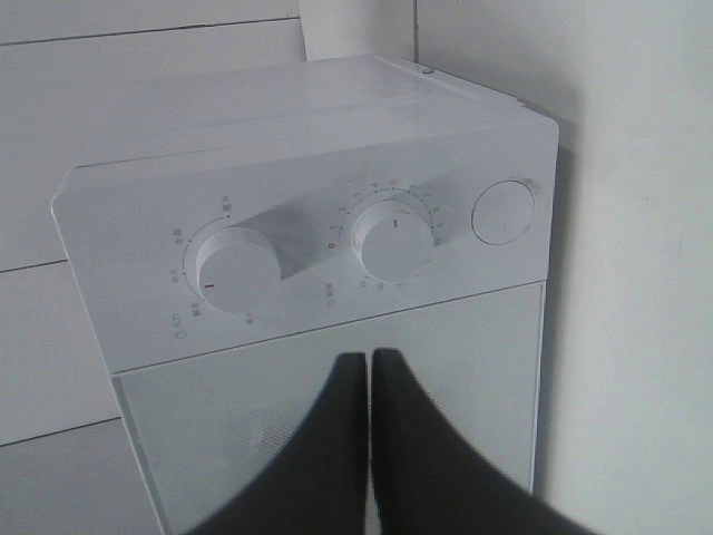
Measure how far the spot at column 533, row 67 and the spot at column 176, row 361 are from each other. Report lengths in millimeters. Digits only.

256

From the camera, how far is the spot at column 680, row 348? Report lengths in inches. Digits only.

9.7

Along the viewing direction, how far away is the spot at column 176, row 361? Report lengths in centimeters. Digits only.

27.8

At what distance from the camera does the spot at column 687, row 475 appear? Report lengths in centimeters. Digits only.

25.0

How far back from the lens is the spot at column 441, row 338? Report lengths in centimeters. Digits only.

31.5

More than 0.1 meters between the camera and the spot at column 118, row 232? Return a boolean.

true

